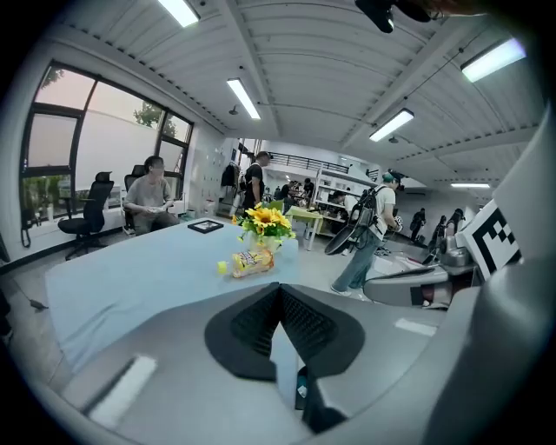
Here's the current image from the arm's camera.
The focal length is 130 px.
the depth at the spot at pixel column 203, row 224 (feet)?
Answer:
2.1
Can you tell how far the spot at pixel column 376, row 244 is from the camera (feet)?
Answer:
3.9
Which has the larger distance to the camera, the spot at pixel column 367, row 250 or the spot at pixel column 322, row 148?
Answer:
spot at pixel column 322, row 148
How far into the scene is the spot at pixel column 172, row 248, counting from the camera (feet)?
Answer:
1.2
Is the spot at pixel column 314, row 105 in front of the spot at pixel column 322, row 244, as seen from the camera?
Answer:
yes
